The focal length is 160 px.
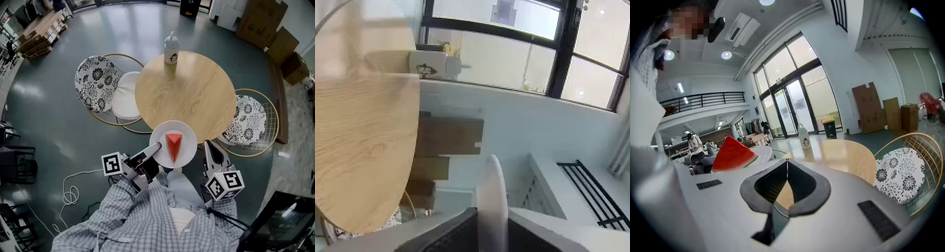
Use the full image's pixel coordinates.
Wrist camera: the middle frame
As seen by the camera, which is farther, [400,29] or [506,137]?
[506,137]

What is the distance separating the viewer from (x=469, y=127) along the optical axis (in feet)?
8.060

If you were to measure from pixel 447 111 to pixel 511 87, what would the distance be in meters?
1.213

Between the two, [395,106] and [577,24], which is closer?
[395,106]

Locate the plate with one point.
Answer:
[491,220]

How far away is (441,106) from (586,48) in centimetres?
287.7

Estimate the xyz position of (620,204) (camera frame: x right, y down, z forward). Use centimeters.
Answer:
(264.3, 141.3, 193.0)

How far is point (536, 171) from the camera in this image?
99.68 inches

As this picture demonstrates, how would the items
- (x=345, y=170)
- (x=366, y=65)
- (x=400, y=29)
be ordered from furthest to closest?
(x=400, y=29) → (x=366, y=65) → (x=345, y=170)

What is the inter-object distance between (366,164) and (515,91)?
2551 millimetres

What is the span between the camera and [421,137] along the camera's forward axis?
2.509 meters

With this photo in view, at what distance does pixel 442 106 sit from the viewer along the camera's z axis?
98.96 inches

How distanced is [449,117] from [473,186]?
1615mm

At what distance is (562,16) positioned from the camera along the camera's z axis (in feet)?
7.098

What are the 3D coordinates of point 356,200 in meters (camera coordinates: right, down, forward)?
(-0.226, 0.139, 0.252)

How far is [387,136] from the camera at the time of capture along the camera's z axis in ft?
1.290

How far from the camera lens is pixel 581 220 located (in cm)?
156.5

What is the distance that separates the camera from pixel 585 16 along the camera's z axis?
7.010ft
